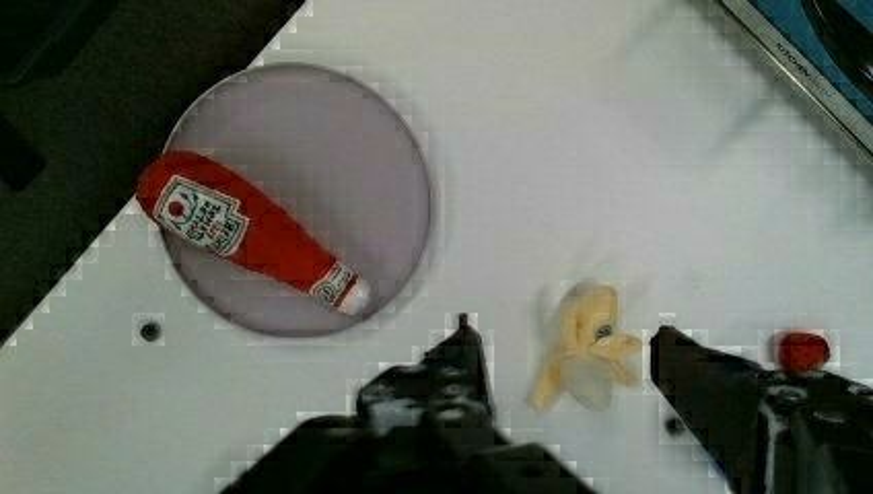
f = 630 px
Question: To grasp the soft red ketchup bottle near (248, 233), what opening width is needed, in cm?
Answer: The soft red ketchup bottle near (248, 233) is approximately 6.1 centimeters in width.

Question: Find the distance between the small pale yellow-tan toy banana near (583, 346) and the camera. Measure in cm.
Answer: The small pale yellow-tan toy banana near (583, 346) is at a depth of 60.4 centimeters.

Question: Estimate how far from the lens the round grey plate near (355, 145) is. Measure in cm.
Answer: The round grey plate near (355, 145) lies at roughly 60.1 centimeters from the camera.

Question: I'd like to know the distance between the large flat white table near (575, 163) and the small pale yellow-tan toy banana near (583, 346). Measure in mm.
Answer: As the crow flies, the large flat white table near (575, 163) to the small pale yellow-tan toy banana near (583, 346) is 175 millimeters.

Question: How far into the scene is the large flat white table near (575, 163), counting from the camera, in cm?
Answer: The depth of the large flat white table near (575, 163) is 60.7 centimeters.

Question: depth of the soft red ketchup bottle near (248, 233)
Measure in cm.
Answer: The camera is separated from the soft red ketchup bottle near (248, 233) by 53.5 centimeters.

